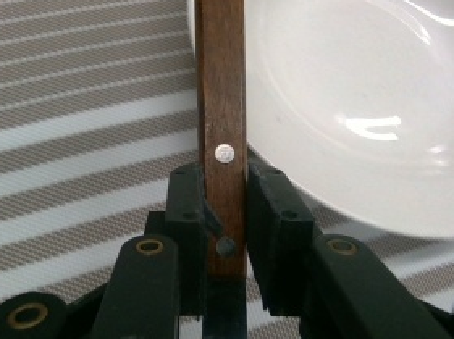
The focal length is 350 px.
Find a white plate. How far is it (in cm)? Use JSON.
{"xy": [386, 75], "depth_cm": 19.9}
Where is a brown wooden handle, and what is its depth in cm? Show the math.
Pixel: (225, 196)
Edges: (199, 136), (244, 135)
Size in the image = √((244 - 199)² + (136 - 135)²) = 45 px
Physical size ≈ 1.2 cm
Distance = focal length · physical size / size in the image = 350 · 1.2 / 45 = 9.3 cm
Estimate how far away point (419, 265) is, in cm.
17.6
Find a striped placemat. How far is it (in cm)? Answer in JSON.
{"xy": [49, 81], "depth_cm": 18.3}
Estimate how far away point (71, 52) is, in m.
0.19
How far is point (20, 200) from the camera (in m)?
0.16
